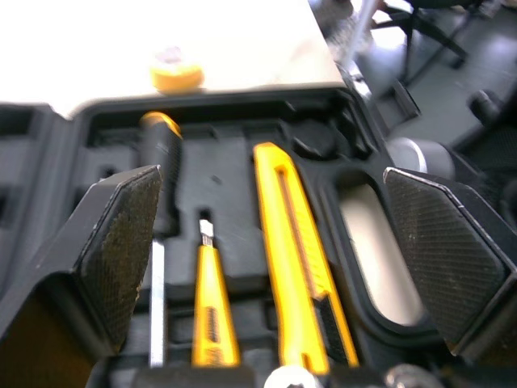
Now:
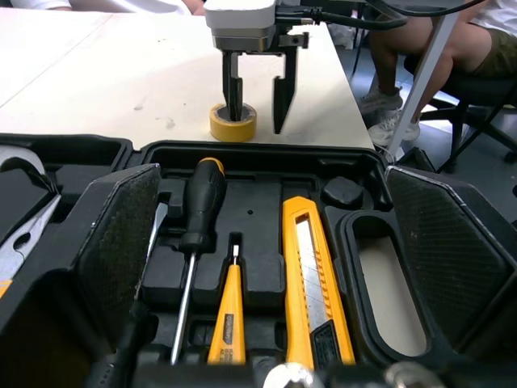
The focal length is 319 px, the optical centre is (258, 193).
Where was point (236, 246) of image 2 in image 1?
[205, 222]
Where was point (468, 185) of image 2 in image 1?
on the gripper
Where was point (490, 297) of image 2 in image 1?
on the gripper
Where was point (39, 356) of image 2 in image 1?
on the gripper
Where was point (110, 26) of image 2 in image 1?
out of view
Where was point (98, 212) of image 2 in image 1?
on the gripper
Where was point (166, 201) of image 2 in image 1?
hidden
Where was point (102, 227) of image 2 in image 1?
on the gripper
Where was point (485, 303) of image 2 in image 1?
on the gripper
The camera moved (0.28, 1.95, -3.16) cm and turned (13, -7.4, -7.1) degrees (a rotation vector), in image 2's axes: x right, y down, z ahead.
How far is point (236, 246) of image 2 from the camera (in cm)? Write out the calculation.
In image 1: (205, 222)
Lens distortion: small
Corrected for the turn = (205, 222) rotated by (-13, 7.4, 7.1) degrees = (237, 292)
Disparity in y = 292 - 246 = 46 px
Pixels from centre = 292 - 193 = 99 px
Depth = (focal length * move down - pixels from centre * move ahead) / disparity = (319 * 1.95 - 99 * (-3.16)) / 46 = (622.05 - (-312.84)) / 46 = 934.89 / 46 = 20.3 cm
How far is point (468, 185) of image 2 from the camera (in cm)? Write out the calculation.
In image 1: it moves with the camera, so can't triangulate
Depth ≈ 7.3 cm
